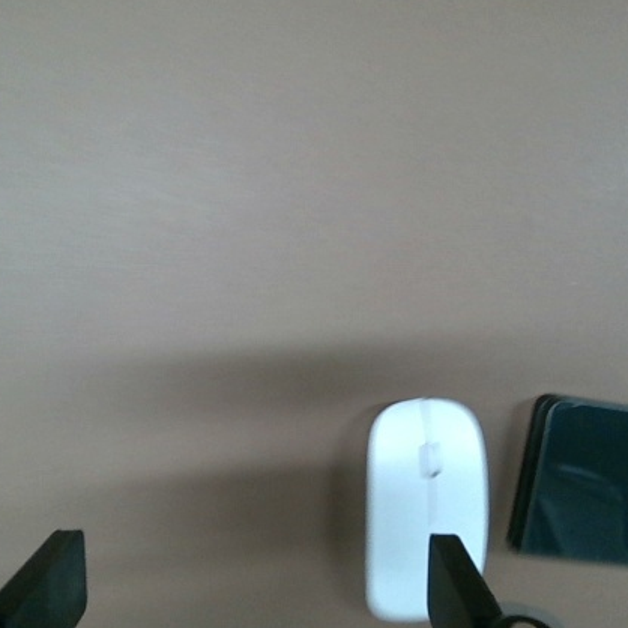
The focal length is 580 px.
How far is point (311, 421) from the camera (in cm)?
29.6
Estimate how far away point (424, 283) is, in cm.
29.7
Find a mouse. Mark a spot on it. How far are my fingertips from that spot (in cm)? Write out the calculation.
Where the fingertips would meet: pixel (258, 546), depth ≈ 16.4 cm
Mouse: pixel (428, 504), depth ≈ 28.6 cm
Ahead = object depth − fingertip depth = 28.6 − 16.4 = 12.2 cm
Right of the fingertips ≈ 7.6 cm
Down from the fingertips ≈ 2.5 cm
Total distance = √(ahead² + right² + down²) = √(12.2² + 7.6² + 2.5²) = 14.6 cm
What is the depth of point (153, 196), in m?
0.28
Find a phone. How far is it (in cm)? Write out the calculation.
Pixel: (594, 480)
Opposite edges: (575, 559), (606, 404)
Size in pixels = √((606 − 575)² + (559 − 404)²) = 158 px
Actual size ≈ 8.3 cm
Depth = focal length × actual size ÷ size in pixels = 580 × 8.3 ÷ 158 = 30.5 cm
